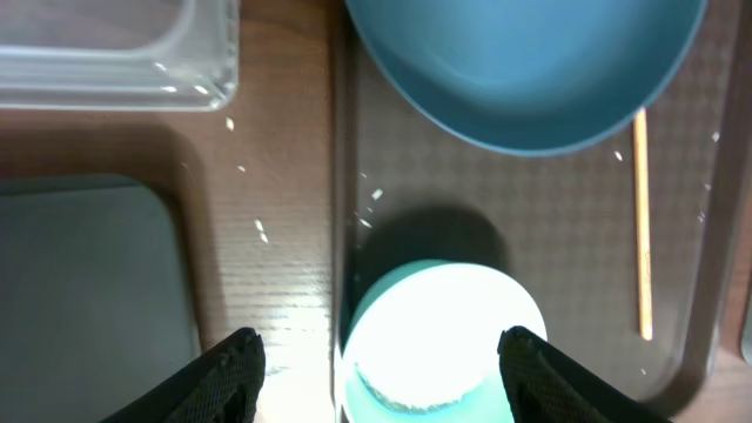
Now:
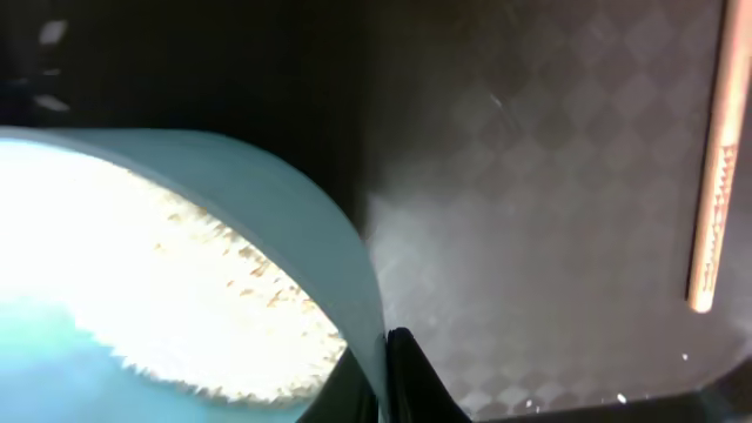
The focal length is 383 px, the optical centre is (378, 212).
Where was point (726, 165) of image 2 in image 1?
[646, 260]
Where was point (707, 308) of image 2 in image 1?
[651, 337]
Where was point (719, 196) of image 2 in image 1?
[646, 276]
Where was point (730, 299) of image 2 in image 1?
[660, 334]
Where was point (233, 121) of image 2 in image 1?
[435, 235]
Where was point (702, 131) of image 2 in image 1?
[633, 244]
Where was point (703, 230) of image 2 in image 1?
[641, 294]
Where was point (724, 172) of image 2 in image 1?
[646, 263]
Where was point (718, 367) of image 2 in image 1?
[661, 379]
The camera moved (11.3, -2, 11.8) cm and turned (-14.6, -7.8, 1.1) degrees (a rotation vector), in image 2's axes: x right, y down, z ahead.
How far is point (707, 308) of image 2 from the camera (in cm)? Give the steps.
In image 1: (651, 337)
Lens distortion: small
Corrected for the turn = (651, 337) rotated by (14.6, 7.8, -1.1) degrees = (723, 237)
Parallax in y = 237 - 308 = -71 px
Pixels from centre = 237 - 212 = 25 px
Depth = (focal length × move down - pixels from centre × move ahead) / parallax = (383 × (-2) - 25 × 11.8) / (-71) = (-766 - 295) / (-71) = -1061 / (-71) = 14.9 cm
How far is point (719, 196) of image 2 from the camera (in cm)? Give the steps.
In image 1: (646, 276)
Lens distortion: small
Corrected for the turn = (646, 276) rotated by (14.6, 7.8, -1.1) degrees = (730, 173)
Parallax in y = 173 - 196 = -23 px
Pixels from centre = 173 - 212 = -39 px
Depth = (focal length × move down - pixels from centre × move ahead) / parallax = (383 × (-2) - (-39) × 11.8) / (-23) = (-766 - (-460.2)) / (-23) = -305.8 / (-23) = 13.3 cm
